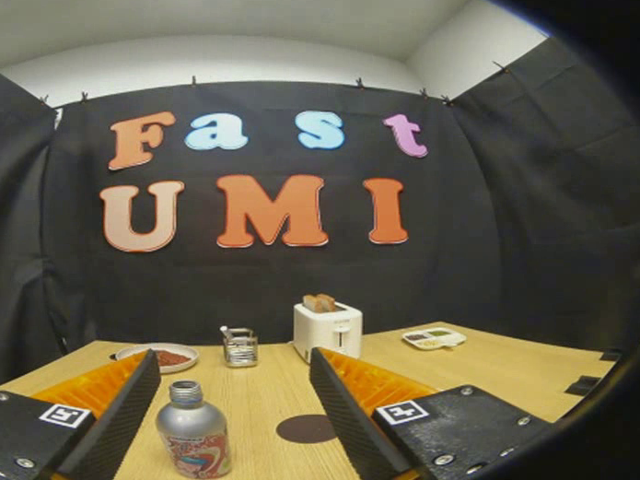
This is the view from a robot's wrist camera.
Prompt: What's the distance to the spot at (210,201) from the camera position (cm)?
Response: 86.0 centimetres.

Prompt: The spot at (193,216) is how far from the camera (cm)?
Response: 84.2 centimetres.

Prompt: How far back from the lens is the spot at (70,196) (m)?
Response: 0.739 metres.

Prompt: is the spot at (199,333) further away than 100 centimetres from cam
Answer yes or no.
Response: No.

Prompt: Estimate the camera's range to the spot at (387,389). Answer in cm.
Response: 10.2 centimetres.

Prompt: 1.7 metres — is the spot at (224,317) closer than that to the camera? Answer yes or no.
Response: Yes.

